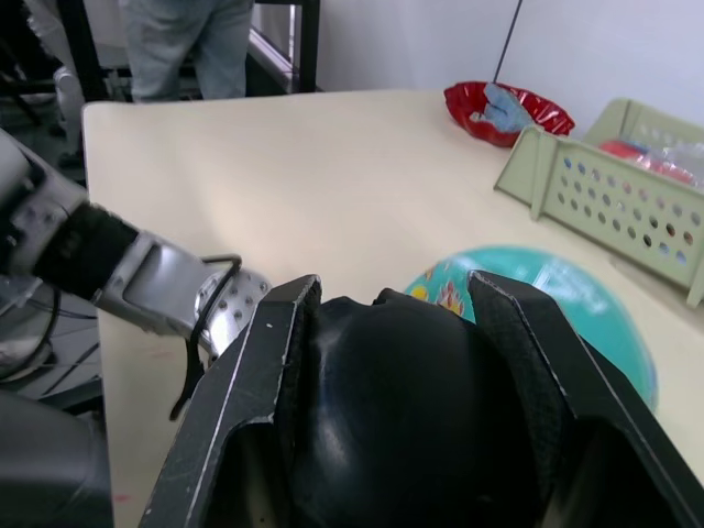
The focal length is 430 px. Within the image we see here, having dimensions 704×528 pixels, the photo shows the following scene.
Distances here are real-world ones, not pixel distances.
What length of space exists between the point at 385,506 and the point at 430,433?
0.013m

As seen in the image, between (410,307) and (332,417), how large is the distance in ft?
0.087

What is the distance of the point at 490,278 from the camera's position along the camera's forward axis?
0.090m

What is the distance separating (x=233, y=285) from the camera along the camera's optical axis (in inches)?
11.98

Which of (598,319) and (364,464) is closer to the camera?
(364,464)

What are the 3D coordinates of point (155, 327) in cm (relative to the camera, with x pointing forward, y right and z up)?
(30.9, -14.2, -5.1)

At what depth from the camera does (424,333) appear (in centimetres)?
7.9

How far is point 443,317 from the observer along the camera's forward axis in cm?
8.3

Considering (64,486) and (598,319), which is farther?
(64,486)

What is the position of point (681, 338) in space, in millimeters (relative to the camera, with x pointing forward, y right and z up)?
(433, 341, -83)

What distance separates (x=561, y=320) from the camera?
7.0 centimetres

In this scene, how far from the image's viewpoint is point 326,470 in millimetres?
65

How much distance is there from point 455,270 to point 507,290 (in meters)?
0.199

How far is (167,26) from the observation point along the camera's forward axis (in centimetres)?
113.2

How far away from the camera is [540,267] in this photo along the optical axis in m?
0.253

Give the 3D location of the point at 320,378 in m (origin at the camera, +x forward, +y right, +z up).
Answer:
(0.072, -0.005, -0.020)

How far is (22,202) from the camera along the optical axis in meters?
0.258

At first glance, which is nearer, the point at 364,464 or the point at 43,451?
the point at 364,464

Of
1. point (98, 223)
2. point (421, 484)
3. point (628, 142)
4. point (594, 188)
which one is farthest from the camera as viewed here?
point (628, 142)

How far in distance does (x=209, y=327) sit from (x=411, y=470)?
0.251 metres

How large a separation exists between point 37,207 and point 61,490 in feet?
1.076

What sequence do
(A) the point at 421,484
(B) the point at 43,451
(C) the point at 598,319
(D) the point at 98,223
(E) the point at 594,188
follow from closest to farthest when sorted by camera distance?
(A) the point at 421,484
(C) the point at 598,319
(D) the point at 98,223
(B) the point at 43,451
(E) the point at 594,188

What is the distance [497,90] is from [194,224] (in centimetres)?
63.9
